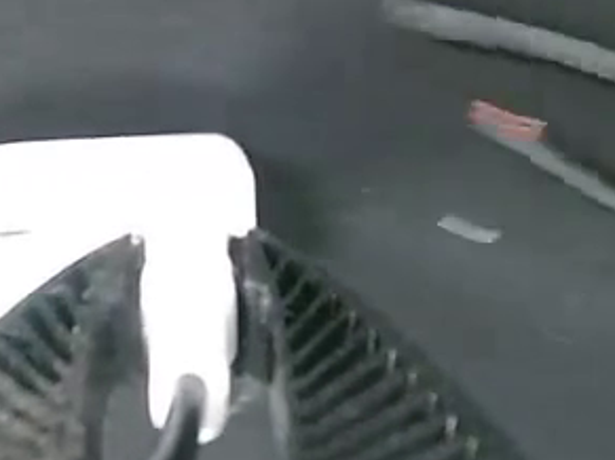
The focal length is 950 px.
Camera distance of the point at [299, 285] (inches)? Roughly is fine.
The depth is 5 inches.
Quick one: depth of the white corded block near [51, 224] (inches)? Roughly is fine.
Close to 5 inches.
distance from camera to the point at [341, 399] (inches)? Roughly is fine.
Looks like 4 inches.
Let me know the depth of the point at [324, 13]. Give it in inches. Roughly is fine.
Approximately 5 inches.
